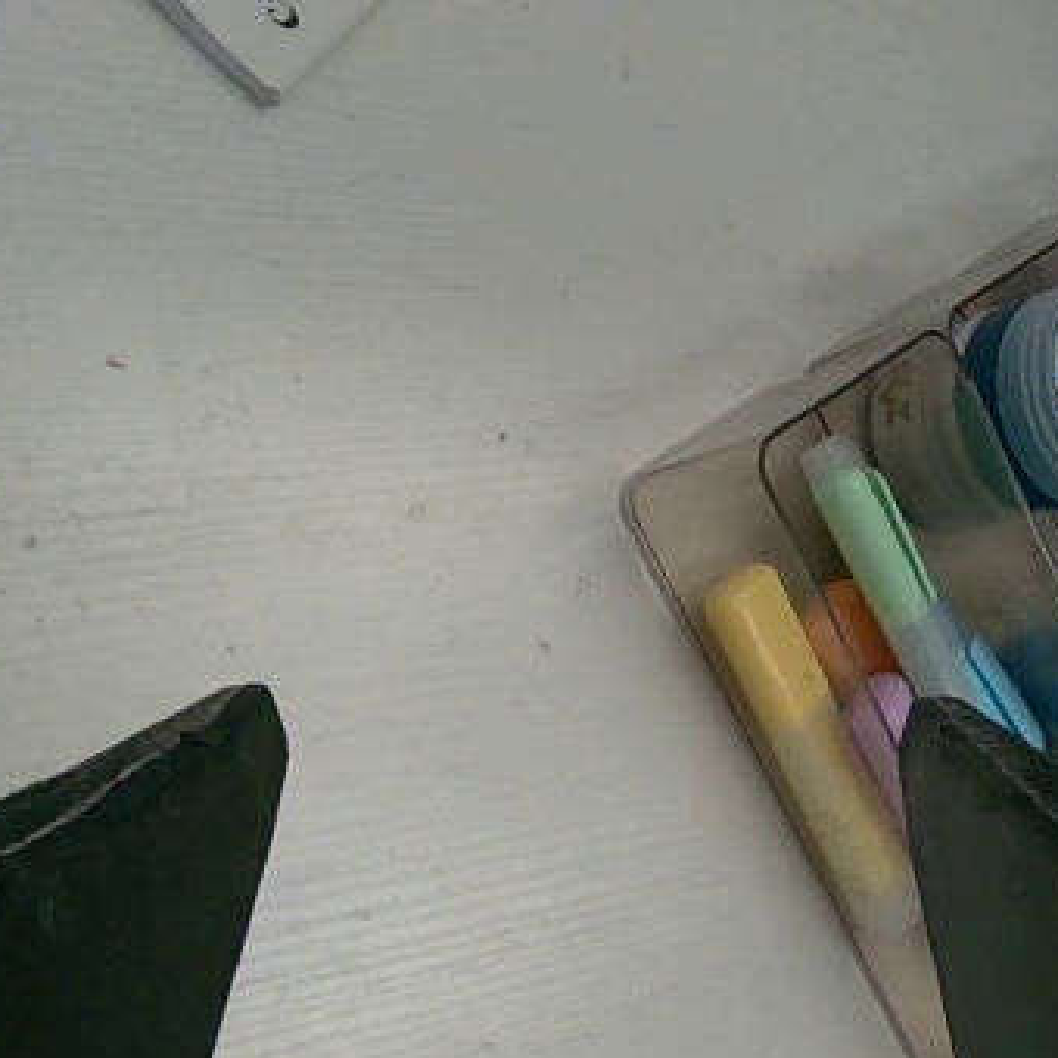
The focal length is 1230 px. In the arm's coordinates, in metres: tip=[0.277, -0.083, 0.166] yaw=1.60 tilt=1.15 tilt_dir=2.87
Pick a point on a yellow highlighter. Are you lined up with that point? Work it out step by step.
Yellow highlighter: at (835, 804)
Where the gripper would land if it went straight down: (244, 758)
Offset right in the image ~ 0.159 m
Offset up in the image ~ -0.010 m
Image right, in the arm's axes = (cos(yaw), sin(yaw)) = (cos(1.60), sin(1.60)) = (-0.029, 1.000)
Image up, in the arm's axes = (-sin(yaw), cos(yaw)) = (-1.000, -0.029)
Move = offset right * image right + offset up * image up = 0.159 * (-0.029, 1.000) + (-0.010) * (-1.000, -0.029) = (0.005, 0.159) m
Target = tip + move = (0.277, -0.083) + (0.005, 0.159) = (0.282, 0.076) m
Length of the move = sqrt(0.005**2 + 0.159**2) = 0.159 m
Lined up (within 0.02 m)? 0.159 >= 0.02, so no
